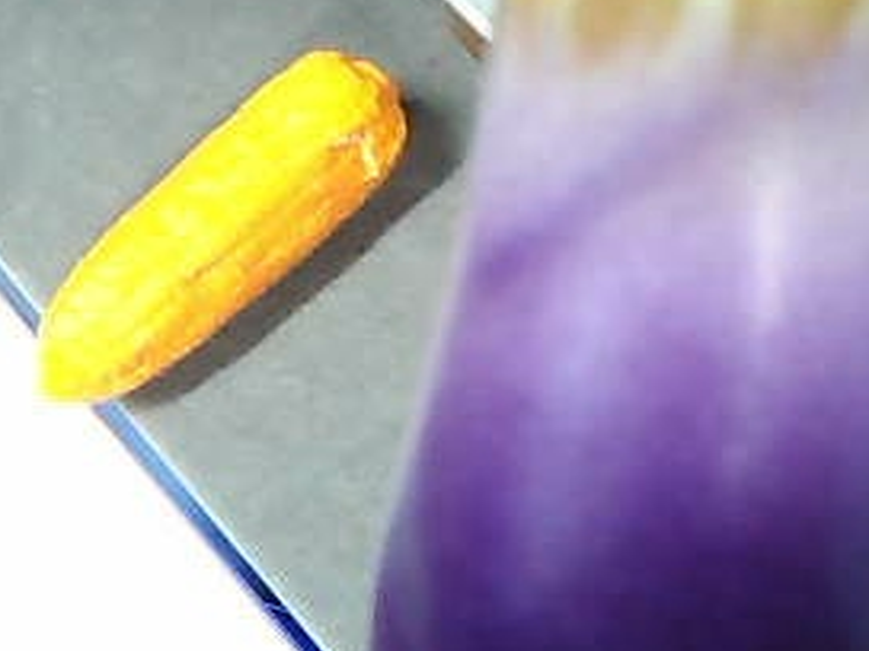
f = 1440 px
Input: If the wrist camera were aimed at the corn cob, which way should it pan to aim at the eggplant, right or left?
Output: right
Input: For an observer way out past the corn cob and the eggplant, facing the camera, which would be the foreground object, the corn cob or the eggplant?
Output: the corn cob
Input: Sweeping a vertical line from the image's left edge toward its right, would it reach the eggplant before the corn cob?
Output: no
Input: Under the convention that brightness falls off with distance from the lens in a depth image, which object shows up more dimly, the eggplant or the corn cob?
Output: the corn cob
